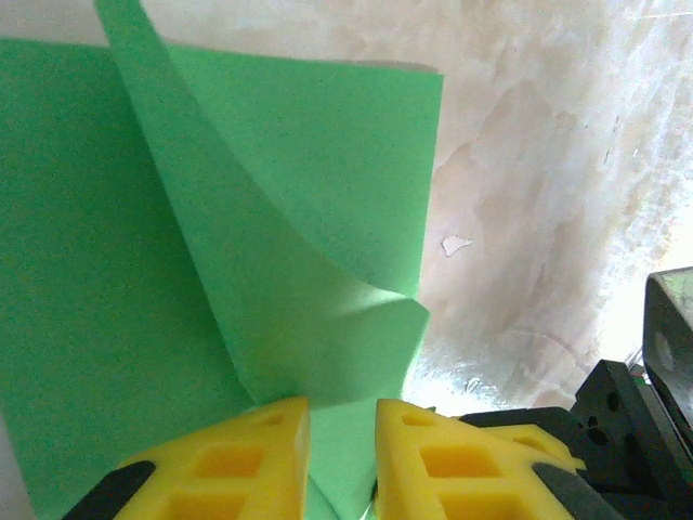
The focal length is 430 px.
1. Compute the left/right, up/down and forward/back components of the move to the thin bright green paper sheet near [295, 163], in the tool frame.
left by 10 mm, then up by 53 mm, then forward by 16 mm
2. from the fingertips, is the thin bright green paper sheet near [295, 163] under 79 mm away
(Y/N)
Y
